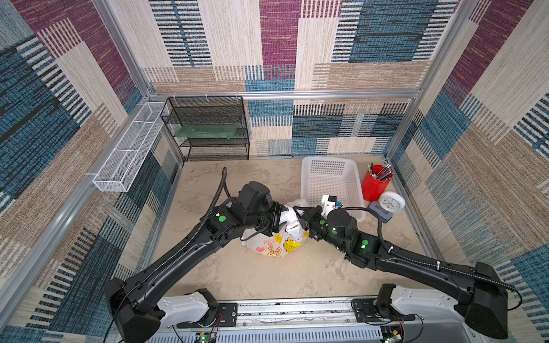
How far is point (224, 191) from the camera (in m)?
0.680
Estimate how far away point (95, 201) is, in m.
0.684
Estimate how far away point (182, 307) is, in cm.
53.9
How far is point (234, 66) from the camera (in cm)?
87.5
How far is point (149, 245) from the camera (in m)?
0.963
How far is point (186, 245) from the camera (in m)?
0.439
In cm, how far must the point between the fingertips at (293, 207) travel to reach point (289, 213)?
5.5
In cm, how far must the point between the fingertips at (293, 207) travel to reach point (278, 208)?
11.7
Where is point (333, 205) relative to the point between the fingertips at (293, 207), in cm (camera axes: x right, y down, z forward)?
12.7, -1.3, -3.5
